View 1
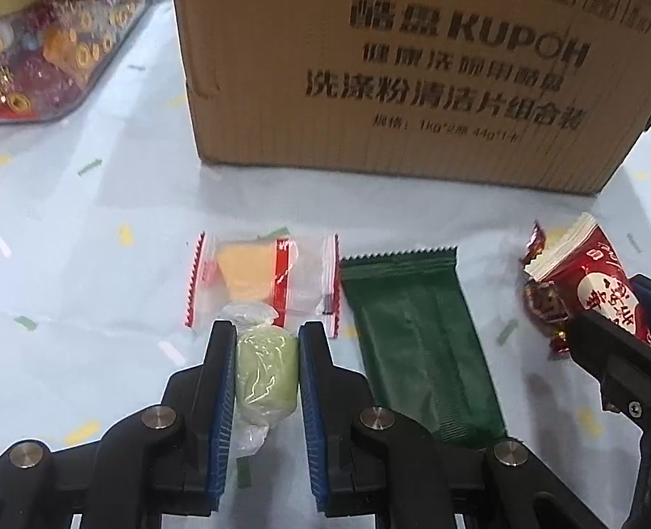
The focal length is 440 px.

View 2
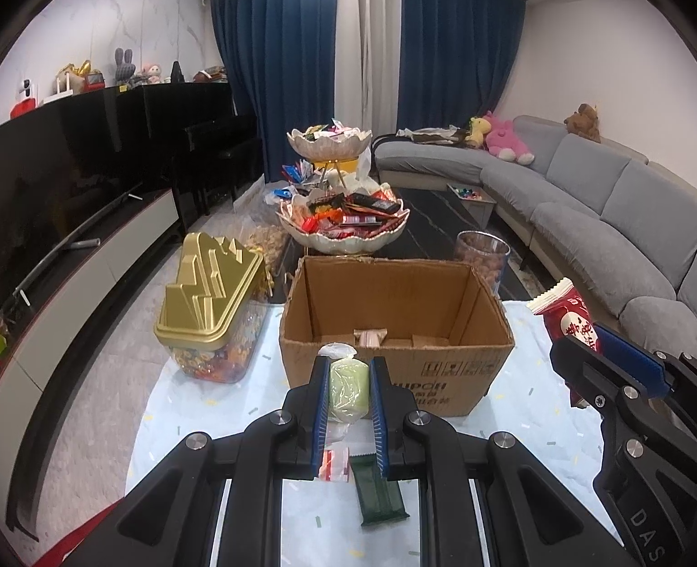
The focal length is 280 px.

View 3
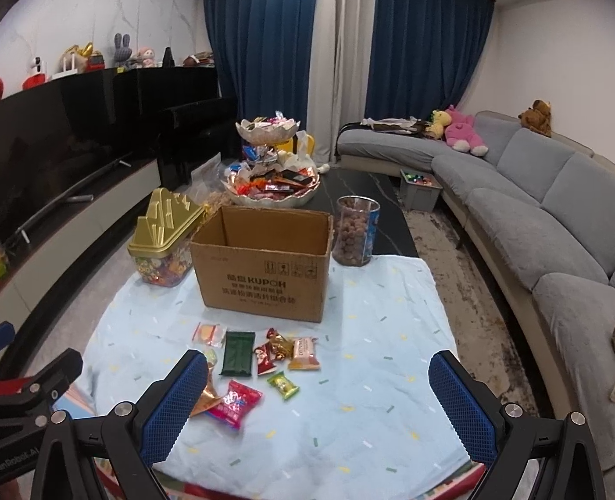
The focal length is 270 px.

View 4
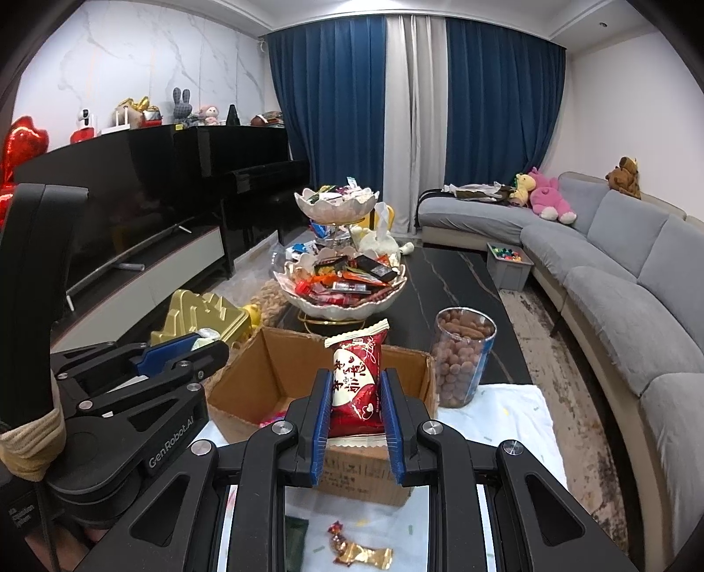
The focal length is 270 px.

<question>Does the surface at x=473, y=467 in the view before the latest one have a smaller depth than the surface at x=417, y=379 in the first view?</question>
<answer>no</answer>
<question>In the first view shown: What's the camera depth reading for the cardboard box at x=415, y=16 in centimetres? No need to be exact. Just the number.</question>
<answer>14</answer>
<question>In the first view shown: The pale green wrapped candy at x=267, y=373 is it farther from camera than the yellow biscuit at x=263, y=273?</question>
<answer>no</answer>
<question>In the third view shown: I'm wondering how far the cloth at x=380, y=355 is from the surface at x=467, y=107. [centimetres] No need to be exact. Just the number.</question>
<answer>302</answer>
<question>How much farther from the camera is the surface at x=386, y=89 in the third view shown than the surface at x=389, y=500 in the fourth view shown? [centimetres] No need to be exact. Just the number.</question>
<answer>205</answer>
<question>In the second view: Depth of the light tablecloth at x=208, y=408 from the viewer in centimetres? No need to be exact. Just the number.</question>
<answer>33</answer>
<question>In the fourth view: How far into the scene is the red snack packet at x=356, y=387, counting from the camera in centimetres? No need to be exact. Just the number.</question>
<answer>11</answer>
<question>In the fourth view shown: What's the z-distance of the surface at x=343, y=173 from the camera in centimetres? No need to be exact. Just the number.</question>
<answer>238</answer>
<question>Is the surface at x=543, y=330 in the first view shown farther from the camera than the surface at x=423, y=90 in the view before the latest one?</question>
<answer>no</answer>
